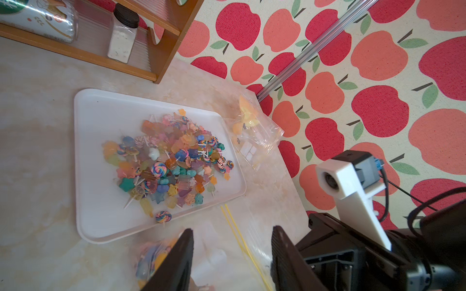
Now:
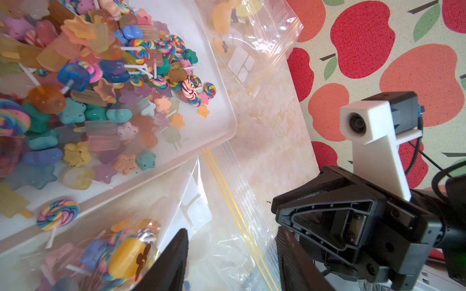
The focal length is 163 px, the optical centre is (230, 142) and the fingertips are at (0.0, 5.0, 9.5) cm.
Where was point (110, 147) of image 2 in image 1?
[185, 188]
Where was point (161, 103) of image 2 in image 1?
[206, 169]
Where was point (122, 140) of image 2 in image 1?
[190, 186]
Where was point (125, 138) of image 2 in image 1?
[191, 185]
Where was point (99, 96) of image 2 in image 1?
[186, 164]
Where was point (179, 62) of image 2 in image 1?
[216, 149]
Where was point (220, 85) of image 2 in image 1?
[236, 162]
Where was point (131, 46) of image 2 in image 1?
[200, 143]
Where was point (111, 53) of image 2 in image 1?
[194, 146]
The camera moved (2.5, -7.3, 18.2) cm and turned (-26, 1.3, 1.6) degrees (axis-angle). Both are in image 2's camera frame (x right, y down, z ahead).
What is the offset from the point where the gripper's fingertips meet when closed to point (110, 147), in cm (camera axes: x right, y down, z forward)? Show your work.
In image 1: (185, 188)
Lens distortion: small
Without the rotation = (185, 188) rotated by (26, -1.3, -1.6) degrees = (182, 114)
Disparity in x = 182 - 110 = 72 px
Pixels from centre = 182 - 230 = -48 px
Depth = (focal length * move right - pixels from centre * move ahead) / disparity = (163 * 2.5 - (-48) * 18.2) / 72 = (407.5 - (-873.6)) / 72 = 1281.1 / 72 = 17.8 cm
Right of the camera = (x - centre x) * depth / focal length = (110 - 230) * 17.8 / 163 = -13.1 cm
Down from the camera = (y - centre y) * depth / focal length = (147 - 142) * 17.8 / 163 = 0.5 cm
Offset = (right, down, depth) - fingertips = (-13.1, 0.5, 17.8) - (0.0, 5.0, 9.5) = (-13.1, -4.5, 8.3) cm
Would closing now pinch that exact spot? no
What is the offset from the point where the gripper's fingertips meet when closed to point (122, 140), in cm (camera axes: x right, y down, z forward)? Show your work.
In image 1: (190, 186)
Lens distortion: small
Without the rotation = (190, 186) rotated by (26, -1.3, -1.6) degrees = (187, 112)
Disparity in x = 187 - 122 = 65 px
Pixels from centre = 187 - 230 = -43 px
Depth = (focal length * move right - pixels from centre * move ahead) / disparity = (163 * 2.5 - (-43) * 18.2) / 65 = (407.5 - (-782.6)) / 65 = 1190.1 / 65 = 18.3 cm
Right of the camera = (x - centre x) * depth / focal length = (122 - 230) * 18.3 / 163 = -12.1 cm
Down from the camera = (y - centre y) * depth / focal length = (140 - 142) * 18.3 / 163 = -0.2 cm
Offset = (right, down, depth) - fingertips = (-12.1, -0.2, 18.3) - (0.0, 5.0, 9.5) = (-12.1, -5.2, 8.8) cm
Would closing now pinch that exact spot? no
